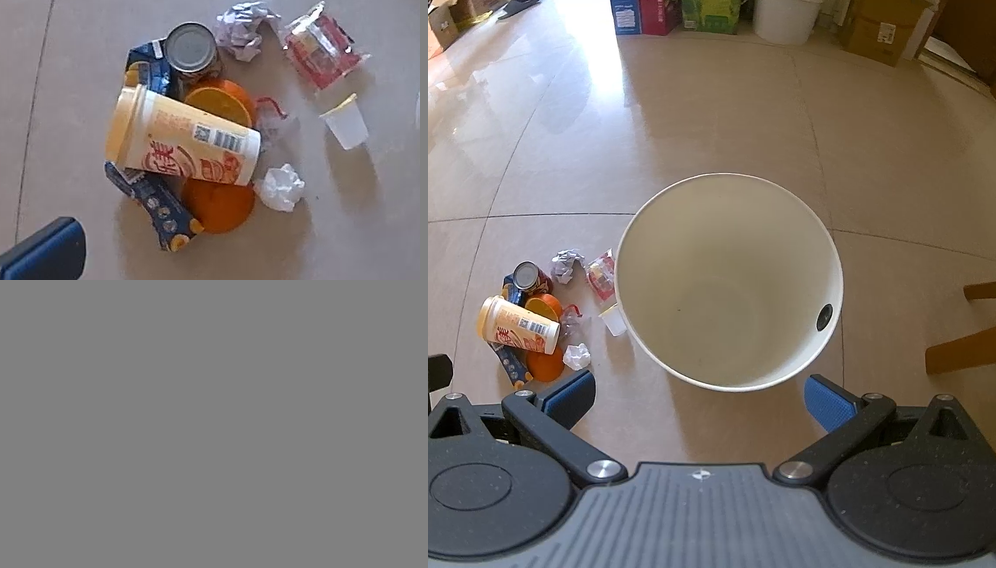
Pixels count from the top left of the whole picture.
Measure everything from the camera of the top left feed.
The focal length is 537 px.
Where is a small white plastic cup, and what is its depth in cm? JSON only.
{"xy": [348, 124], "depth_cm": 53.6}
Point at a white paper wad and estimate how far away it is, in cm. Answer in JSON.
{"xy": [282, 185], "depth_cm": 51.9}
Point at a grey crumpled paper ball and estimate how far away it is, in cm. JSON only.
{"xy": [244, 30], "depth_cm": 56.0}
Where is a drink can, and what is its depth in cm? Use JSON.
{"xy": [193, 48], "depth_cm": 50.0}
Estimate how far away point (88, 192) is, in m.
0.55
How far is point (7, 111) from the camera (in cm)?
57.6
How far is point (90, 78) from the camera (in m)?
0.58
